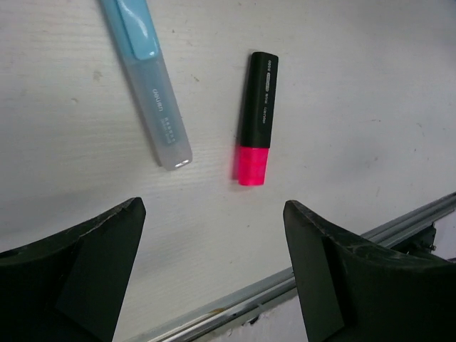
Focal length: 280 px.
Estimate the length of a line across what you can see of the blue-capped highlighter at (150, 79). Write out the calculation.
Real size ≈ 2.3 cm
Endpoints: (132, 86), (167, 74)
Size in the image = √((167 - 132)² + (86 - 74)²) = 37 px
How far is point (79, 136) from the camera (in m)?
0.168
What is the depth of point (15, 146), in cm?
15.2
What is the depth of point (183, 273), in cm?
23.7
